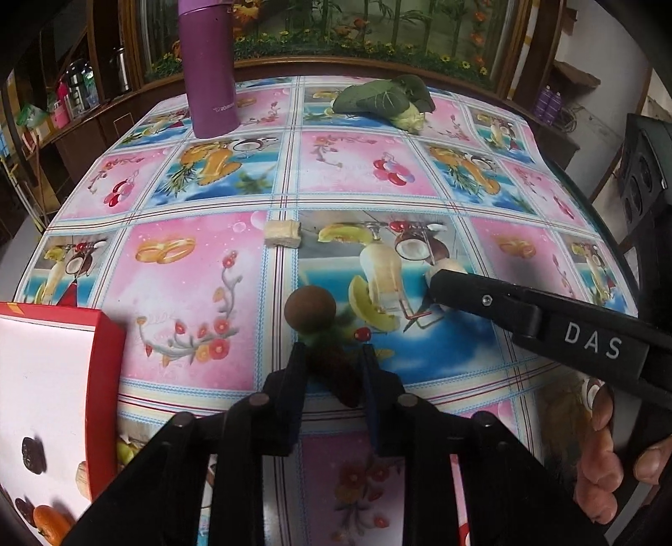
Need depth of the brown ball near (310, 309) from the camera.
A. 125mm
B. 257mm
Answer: A.
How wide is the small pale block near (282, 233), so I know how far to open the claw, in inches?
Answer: 0.6in.
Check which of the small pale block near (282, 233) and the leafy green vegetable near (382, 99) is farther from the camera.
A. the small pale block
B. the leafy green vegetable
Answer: B.
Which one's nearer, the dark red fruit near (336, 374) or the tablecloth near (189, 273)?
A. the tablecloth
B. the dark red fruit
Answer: B.
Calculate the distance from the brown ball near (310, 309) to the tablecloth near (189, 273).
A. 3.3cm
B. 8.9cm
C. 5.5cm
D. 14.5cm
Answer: B.
